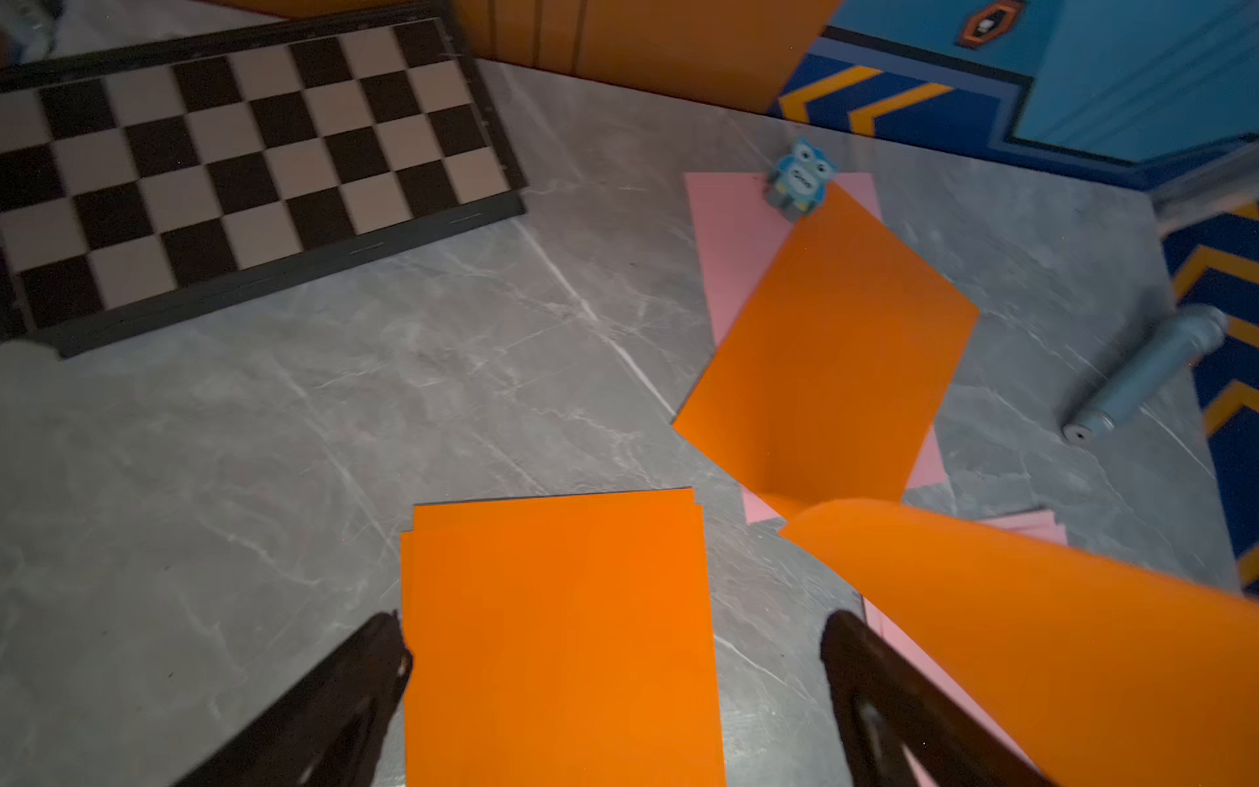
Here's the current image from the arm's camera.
Would you mind estimating how wide the owl eraser is? Measure in centimeters.
Answer:
5.5 centimeters
Find the distance between the pink sheet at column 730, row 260 and the chessboard at column 252, row 171. Measure in centimeters.
Answer:
36.0 centimeters
Which one is less deep in the scene, the chessboard or the owl eraser?
Answer:
the chessboard
